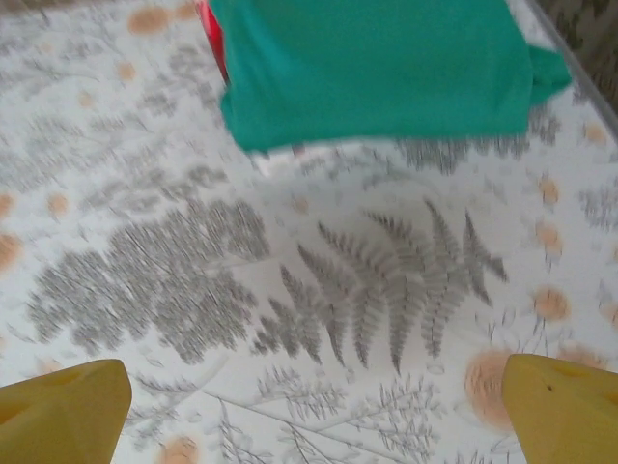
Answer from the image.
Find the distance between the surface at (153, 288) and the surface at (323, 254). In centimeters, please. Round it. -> 11 centimetres
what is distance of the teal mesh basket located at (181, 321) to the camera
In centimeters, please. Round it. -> teal mesh basket not visible
